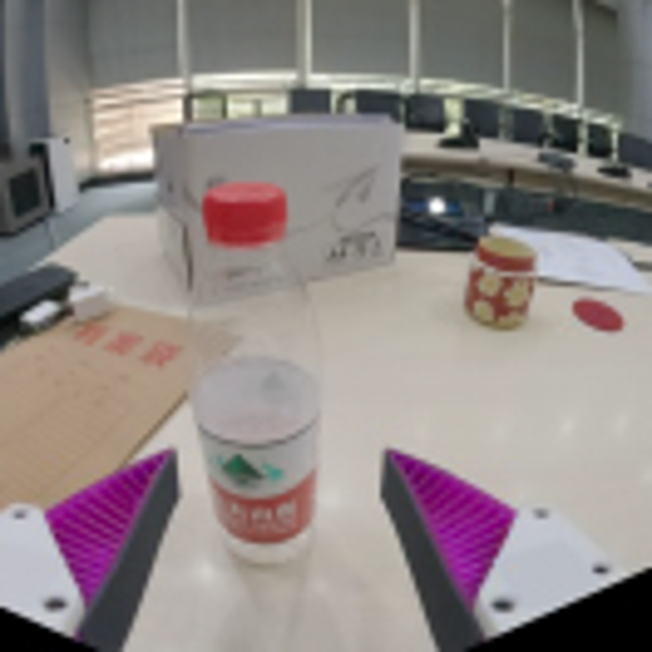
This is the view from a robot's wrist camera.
What's the distance between the pale round table at (570, 412) and point (61, 86)? (in cm) Just the number.
Answer: 492
Point (471, 125) and point (56, 481): distance? (in cm) Just the number.
Answer: 515
In this photo, does the pale round table at (570, 412) lie less than 80 cm from the point the shot was taken from?
Answer: Yes
Where along the depth axis is point (61, 86), counting from the camera? (in cm) Just the number.
Answer: 335
